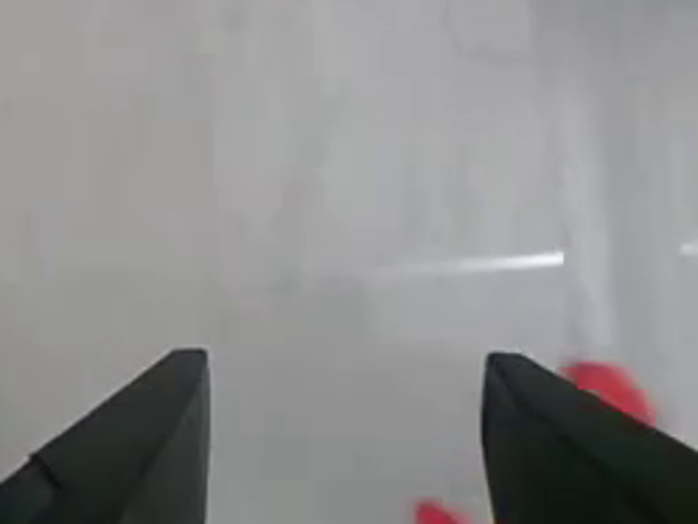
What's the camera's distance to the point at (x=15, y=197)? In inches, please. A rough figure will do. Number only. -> 9
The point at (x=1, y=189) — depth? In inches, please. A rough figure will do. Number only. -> 9
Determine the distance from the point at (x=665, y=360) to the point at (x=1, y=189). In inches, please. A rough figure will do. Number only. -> 7
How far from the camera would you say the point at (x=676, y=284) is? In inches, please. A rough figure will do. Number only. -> 9
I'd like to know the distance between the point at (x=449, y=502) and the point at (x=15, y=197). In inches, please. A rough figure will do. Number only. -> 5
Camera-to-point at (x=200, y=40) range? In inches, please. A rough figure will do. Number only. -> 9
